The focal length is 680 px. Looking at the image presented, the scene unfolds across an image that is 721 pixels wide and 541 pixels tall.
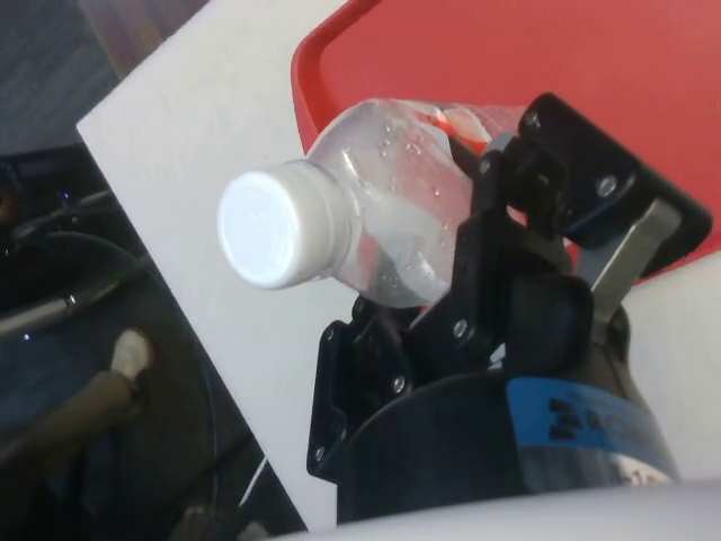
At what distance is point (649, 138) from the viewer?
0.434m

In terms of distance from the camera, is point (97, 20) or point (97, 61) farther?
point (97, 61)

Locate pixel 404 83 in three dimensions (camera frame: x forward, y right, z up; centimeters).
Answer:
(49.1, 3.0, 14.2)

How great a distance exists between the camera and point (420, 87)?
19.14 inches

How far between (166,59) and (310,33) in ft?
0.481

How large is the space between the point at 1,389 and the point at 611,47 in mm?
2120

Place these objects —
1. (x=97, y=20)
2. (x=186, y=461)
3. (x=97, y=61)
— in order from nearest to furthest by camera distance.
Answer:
1. (x=97, y=20)
2. (x=97, y=61)
3. (x=186, y=461)

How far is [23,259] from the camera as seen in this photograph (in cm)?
136.9

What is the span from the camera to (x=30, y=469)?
5.008ft

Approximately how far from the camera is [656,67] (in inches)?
16.63

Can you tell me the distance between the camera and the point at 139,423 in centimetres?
186.7

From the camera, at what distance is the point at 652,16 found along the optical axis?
416 mm

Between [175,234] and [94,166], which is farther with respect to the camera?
[94,166]

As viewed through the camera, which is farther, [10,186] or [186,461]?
[186,461]

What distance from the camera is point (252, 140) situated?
55.8cm

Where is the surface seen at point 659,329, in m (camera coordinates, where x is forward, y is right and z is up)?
(0.466, 0.200, -0.031)

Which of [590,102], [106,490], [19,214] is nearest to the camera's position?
[590,102]

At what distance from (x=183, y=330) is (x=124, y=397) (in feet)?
0.781

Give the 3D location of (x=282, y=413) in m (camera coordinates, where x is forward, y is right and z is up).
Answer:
(0.627, -0.074, -0.119)

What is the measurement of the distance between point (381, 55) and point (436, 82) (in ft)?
0.151

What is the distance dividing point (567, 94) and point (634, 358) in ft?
0.613

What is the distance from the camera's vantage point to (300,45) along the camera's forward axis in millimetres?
499

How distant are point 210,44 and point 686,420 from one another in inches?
17.85
